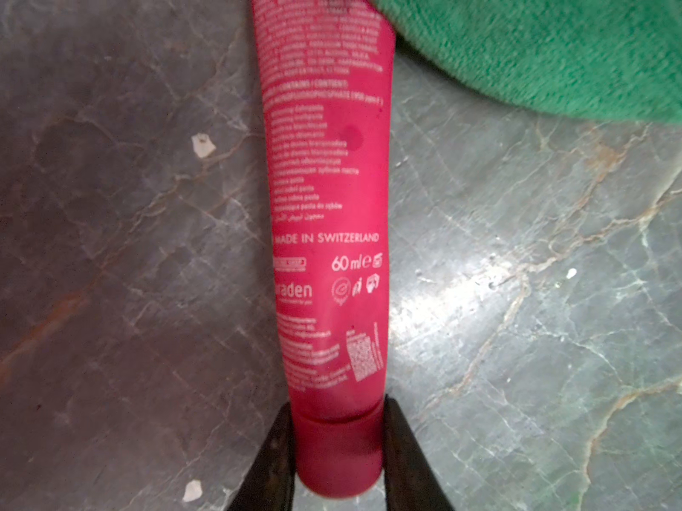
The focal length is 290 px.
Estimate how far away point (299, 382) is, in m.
0.080
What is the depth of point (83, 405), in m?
0.100
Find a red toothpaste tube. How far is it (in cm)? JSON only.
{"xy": [326, 222], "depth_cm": 7.4}
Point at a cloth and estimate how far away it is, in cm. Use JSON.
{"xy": [573, 53], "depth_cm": 8.6}
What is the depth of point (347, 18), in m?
0.073
